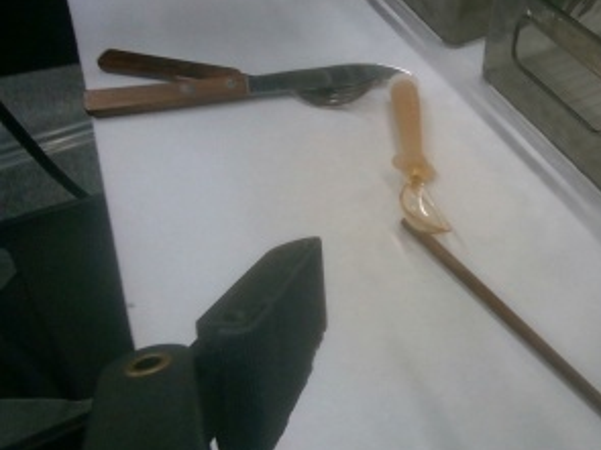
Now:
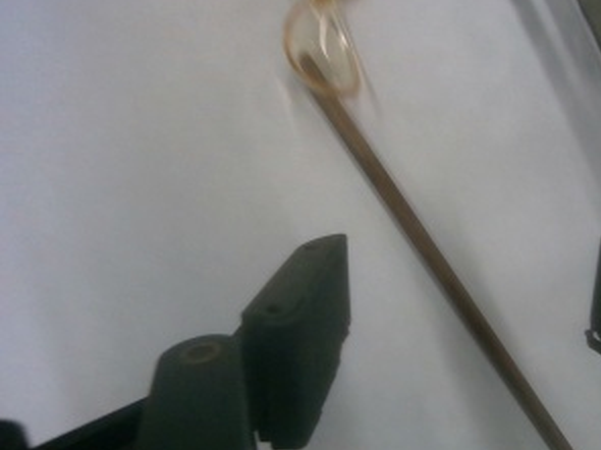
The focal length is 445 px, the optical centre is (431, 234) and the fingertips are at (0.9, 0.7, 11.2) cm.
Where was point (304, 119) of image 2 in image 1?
[413, 255]
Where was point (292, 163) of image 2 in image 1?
[409, 283]
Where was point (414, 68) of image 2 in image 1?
[480, 215]
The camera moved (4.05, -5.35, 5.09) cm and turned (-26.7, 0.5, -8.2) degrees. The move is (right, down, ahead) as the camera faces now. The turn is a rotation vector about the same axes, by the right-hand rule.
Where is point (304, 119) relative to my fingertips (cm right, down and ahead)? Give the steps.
Match in image 1: (413, 255)
Lens distortion: small
Corrected for the turn = (413, 255) rotated by (26.7, -0.5, 8.2) degrees = (420, 33)
Disparity in x = 420 - 304 = 116 px
Pixels from centre = 420 - 431 = -11 px
Depth = (focal length · move right - pixels from centre · move ahead) / disparity = (445 · 4.05 - (-11) · 5.09) / 116 = (1802.25 - (-55.99)) / 116 = 1858.24 / 116 = 16.0 cm
Right of the camera = (x - centre x) · depth / focal length = (304 - 431) · 16.0 / 445 = -4.6 cm
Down from the camera = (y - centre y) · depth / focal length = (119 - 234) · 16.0 / 445 = -4.1 cm
From the fingertips = (right, down, depth) - fingertips = (-4.6, -4.1, 16.0) - (0.9, 0.7, 11.2) = (-5.5, -4.8, 4.8) cm
Would closing now pinch that exact spot? no
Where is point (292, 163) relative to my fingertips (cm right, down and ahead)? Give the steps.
Match in image 1: (409, 283)
Lens distortion: small
Corrected for the turn = (409, 283) rotated by (26.7, -0.5, 8.2) degrees = (412, 65)
Disparity in x = 412 - 292 = 120 px
Pixels from centre = 412 - 431 = -19 px
Depth = (focal length · move right - pixels from centre · move ahead) / disparity = (445 · 4.05 - (-19) · 5.09) / 120 = (1802.25 - (-96.71)) / 120 = 1898.96 / 120 = 15.8 cm
Right of the camera = (x - centre x) · depth / focal length = (292 - 431) · 15.8 / 445 = -4.9 cm
Down from the camera = (y - centre y) · depth / focal length = (163 - 234) · 15.8 / 445 = -2.5 cm
From the fingertips = (right, down, depth) - fingertips = (-4.9, -2.5, 15.8) - (0.9, 0.7, 11.2) = (-5.8, -3.2, 4.6) cm
Would closing now pinch that exact spot? no
